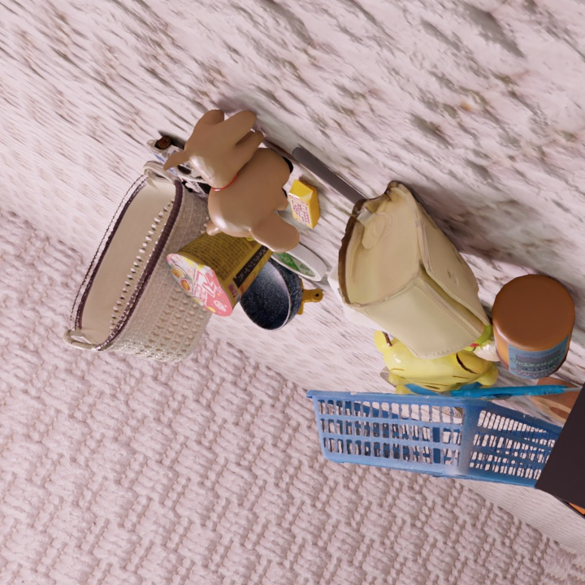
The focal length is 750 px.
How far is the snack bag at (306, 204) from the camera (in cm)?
75.2
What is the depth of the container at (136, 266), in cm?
98.3
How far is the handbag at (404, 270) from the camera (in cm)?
61.9
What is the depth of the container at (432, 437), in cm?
102.5
